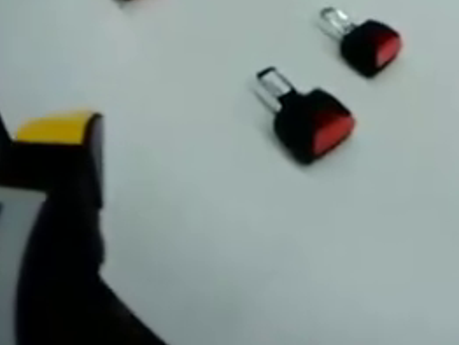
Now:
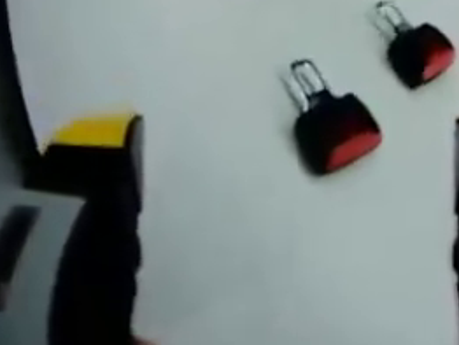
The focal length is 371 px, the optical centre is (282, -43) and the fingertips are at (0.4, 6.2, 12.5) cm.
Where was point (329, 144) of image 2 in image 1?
[309, 135]
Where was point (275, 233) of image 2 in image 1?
[278, 222]
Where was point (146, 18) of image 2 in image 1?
[114, 55]
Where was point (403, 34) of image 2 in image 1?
[350, 32]
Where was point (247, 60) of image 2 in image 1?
[214, 76]
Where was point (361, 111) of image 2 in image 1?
[331, 102]
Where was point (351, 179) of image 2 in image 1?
[334, 163]
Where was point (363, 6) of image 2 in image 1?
[309, 13]
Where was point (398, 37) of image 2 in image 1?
[346, 35]
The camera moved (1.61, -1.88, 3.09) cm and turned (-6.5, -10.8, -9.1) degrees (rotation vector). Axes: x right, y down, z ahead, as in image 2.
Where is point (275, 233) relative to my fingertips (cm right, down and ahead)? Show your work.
Match in image 1: (278, 222)
Lens distortion: too large to triangulate
Depth by eye ≈ 18.4 cm
Right of the camera ≈ -0.4 cm
Down from the camera ≈ 17.2 cm
From the fingertips = (right, down, depth) − fingertips = (-0.4, 17.2, 18.4) − (0.4, 6.2, 12.5) = (-0.8, 11.0, 5.9) cm
Between the fingers? no
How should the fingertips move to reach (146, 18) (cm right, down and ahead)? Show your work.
Match in image 1: (114, 55)
Lens distortion: too large to triangulate
Depth by eye ≈ 28.6 cm
Right of the camera ≈ -11.1 cm
Down from the camera ≈ 5.0 cm
From the fingertips = (right, down, depth) − fingertips = (-11.1, 5.0, 28.6) − (0.4, 6.2, 12.5) = (-11.5, -1.2, 16.1) cm
Between the fingers? no
